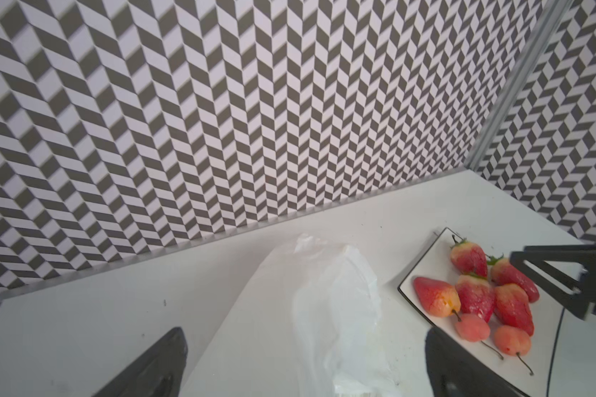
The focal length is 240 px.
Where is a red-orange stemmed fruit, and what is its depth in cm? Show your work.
Position in the image: (438, 294)
Opposite edges: (420, 301), (453, 287)
Size in the image = sqrt((453 - 420)**2 + (301 - 287)**2) = 36 px
Physical size ~ 5.5 cm
Depth = focal length * physical size / size in the image = 240 * 5.5 / 36 = 36.7 cm
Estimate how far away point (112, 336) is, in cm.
36.1
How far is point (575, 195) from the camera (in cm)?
57.3
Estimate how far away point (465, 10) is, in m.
0.470
